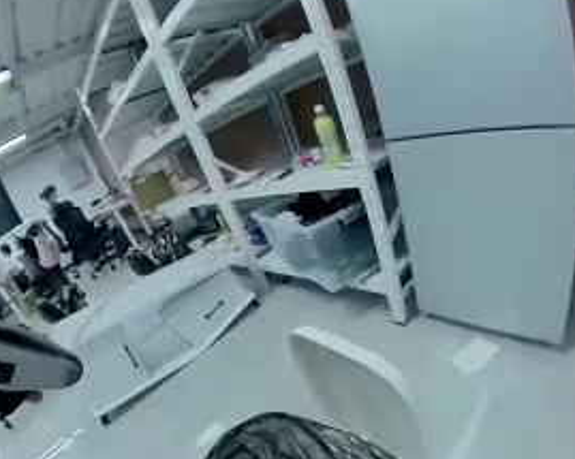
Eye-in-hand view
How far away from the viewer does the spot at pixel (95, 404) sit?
around 1.25 meters
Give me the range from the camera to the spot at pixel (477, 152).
around 0.77 meters
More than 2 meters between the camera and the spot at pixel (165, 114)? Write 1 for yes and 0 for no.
1
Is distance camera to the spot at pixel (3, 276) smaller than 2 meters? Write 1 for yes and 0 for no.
0
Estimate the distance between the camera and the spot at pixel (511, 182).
around 0.73 meters
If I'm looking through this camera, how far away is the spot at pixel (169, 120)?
around 3.29 meters
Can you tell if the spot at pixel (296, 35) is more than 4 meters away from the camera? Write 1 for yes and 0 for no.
0
